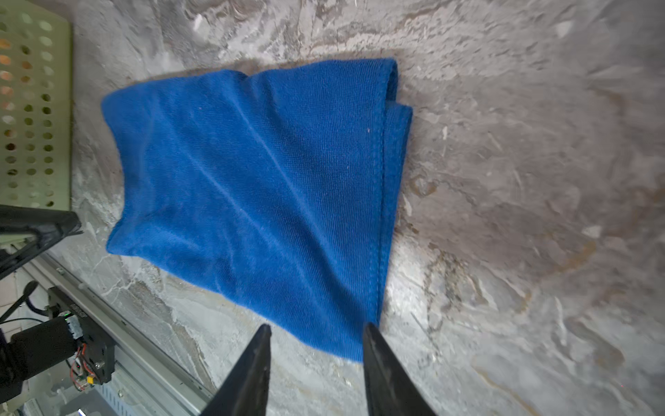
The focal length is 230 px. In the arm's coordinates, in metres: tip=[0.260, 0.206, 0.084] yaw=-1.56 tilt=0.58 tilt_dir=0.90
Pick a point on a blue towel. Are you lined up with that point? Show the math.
Blue towel: at (264, 161)
Where the gripper would land: (356, 280)
Offset right in the picture ≈ -0.069 m
Offset up in the picture ≈ 0.071 m
Picture right, in the arm's axes = (cos(yaw), sin(yaw)) = (cos(-1.56), sin(-1.56)) = (0.011, -1.000)
Picture up, in the arm's axes = (-sin(yaw), cos(yaw)) = (1.000, 0.011)
Move = offset right × picture right + offset up × picture up = -0.069 × (0.011, -1.000) + 0.071 × (1.000, 0.011) = (0.070, 0.070) m
Goal = tip + move = (0.260, 0.206) + (0.070, 0.070) = (0.330, 0.276) m
Length of the move = √(0.070² + 0.070²) = 0.099 m
Lined up (within 0.02 m)? 0.099 ≥ 0.02, so no
